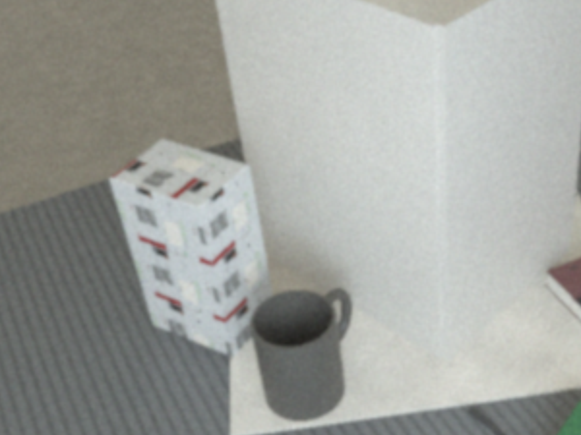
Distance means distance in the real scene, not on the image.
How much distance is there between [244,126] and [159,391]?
0.24 meters

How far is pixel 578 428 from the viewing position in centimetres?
66.7

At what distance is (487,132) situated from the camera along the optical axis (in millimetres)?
684

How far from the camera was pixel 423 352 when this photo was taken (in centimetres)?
79.9

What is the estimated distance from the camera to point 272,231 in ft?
2.95

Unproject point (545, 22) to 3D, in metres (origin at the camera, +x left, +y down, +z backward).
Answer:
(-0.193, -0.150, -0.681)

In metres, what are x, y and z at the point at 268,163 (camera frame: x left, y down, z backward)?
(0.019, -0.049, -0.842)

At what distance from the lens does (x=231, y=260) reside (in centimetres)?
78.1

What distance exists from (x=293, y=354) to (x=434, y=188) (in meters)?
0.17

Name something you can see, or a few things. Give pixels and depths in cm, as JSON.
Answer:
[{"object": "mug", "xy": [308, 368], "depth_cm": 72.0}]

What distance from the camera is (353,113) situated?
27.93 inches

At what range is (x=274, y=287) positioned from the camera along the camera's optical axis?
89.4 cm

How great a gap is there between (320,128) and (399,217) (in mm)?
98

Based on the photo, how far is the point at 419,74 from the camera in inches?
24.86
